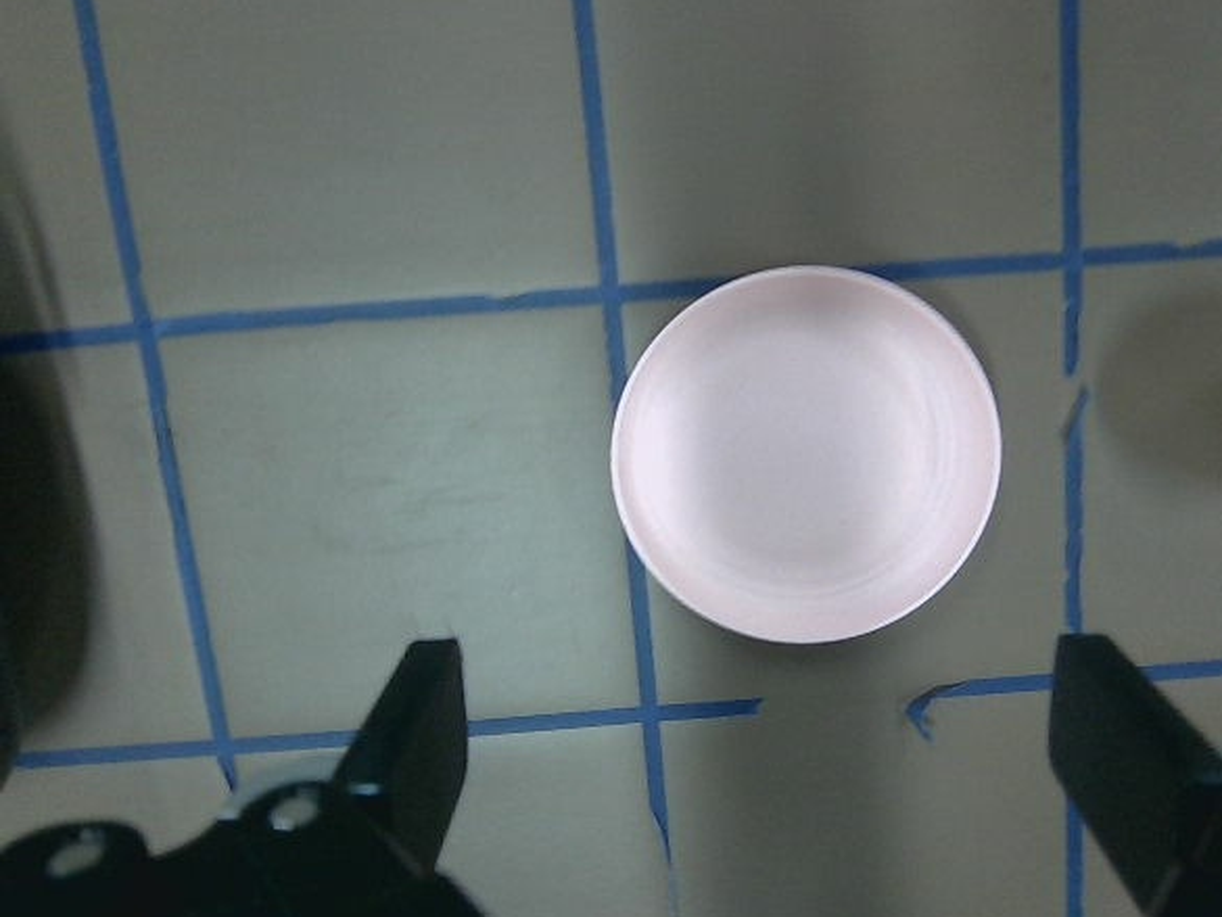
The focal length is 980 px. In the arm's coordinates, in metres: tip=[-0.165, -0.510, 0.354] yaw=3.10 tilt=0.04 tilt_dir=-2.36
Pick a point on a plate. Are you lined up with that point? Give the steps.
Plate: pixel (809, 437)
Where the gripper would land: (704, 380)
Gap right in the image ≈ 0.055 m
Gap up in the image ≈ -0.032 m
Image right, in the arm's axes = (cos(yaw), sin(yaw)) = (cos(3.10), sin(3.10)) = (-0.999, 0.042)
Image up, in the arm's axes = (-sin(yaw), cos(yaw)) = (-0.042, -0.999)
Move = gap right · image right + gap up · image up = 0.055 · (-0.999, 0.042) + (-0.032) · (-0.042, -0.999) = (-0.054, 0.034) m
Target = tip + move = (-0.165, -0.510) + (-0.054, 0.034) = (-0.219, -0.476) m
Length of the move = √((-0.054)² + 0.034²) = 0.064 m
Lined up (within 0.02 m)? 0.064 ≥ 0.02, so no
